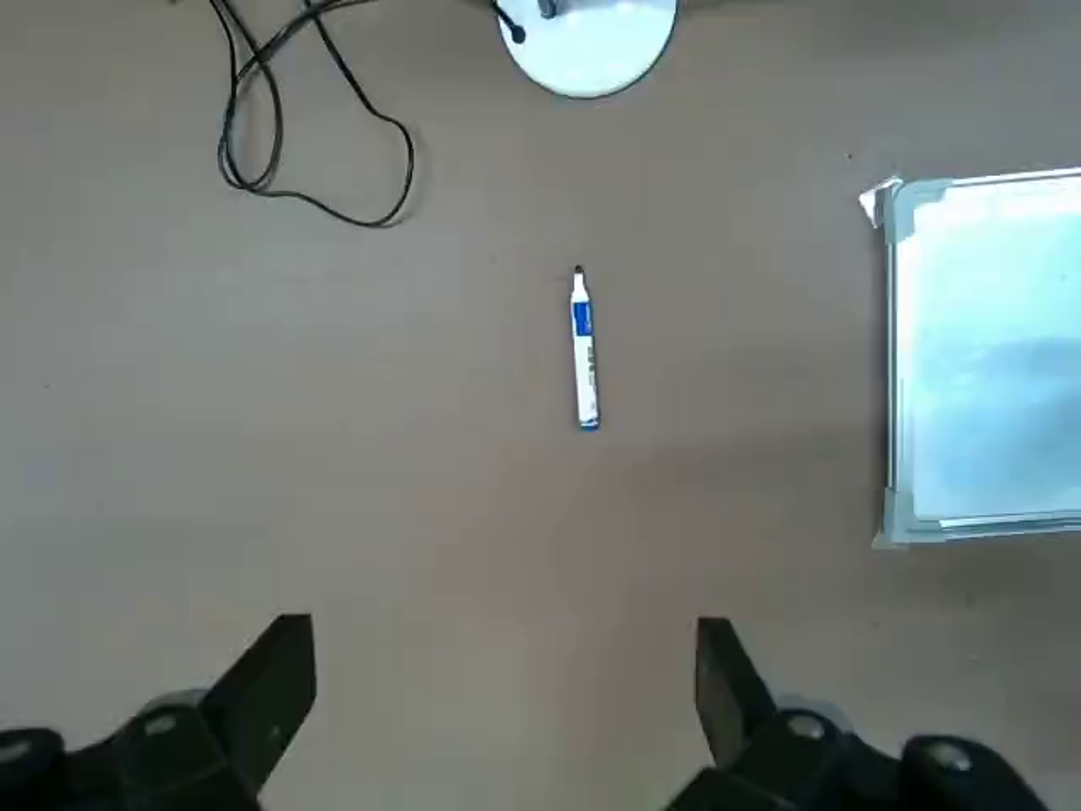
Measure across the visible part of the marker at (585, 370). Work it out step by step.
Actual size ≈ 13.6 cm
Edges: (578, 266), (589, 429)
Apparent size = √((589 - 578)² + (429 - 266)²) = 163 px
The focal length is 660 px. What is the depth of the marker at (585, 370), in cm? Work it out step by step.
Distance from the camera = focal length · actual size / apparent size = 660 · 13.6 / 163 = 55.1 cm
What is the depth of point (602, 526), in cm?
57.7
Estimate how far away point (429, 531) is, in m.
0.585
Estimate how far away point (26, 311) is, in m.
0.573
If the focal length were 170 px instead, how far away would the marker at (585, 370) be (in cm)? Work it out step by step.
Distance from the camera = focal length · actual size / apparent size = 170 · 13.6 / 163 = 14.2 cm
